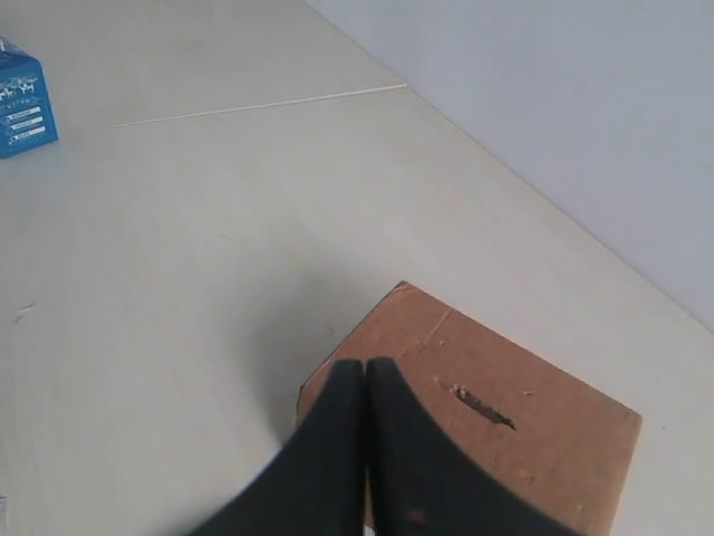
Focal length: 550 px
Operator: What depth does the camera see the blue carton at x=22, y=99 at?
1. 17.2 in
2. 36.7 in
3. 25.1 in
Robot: 3.
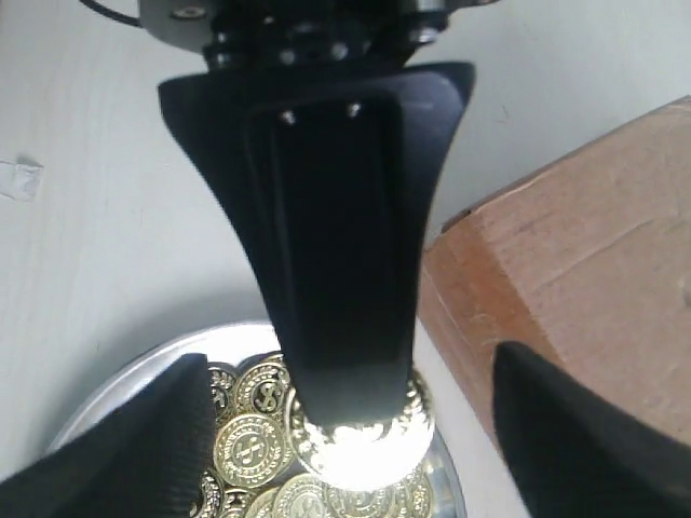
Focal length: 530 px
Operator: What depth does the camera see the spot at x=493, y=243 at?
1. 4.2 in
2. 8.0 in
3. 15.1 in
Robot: 2.
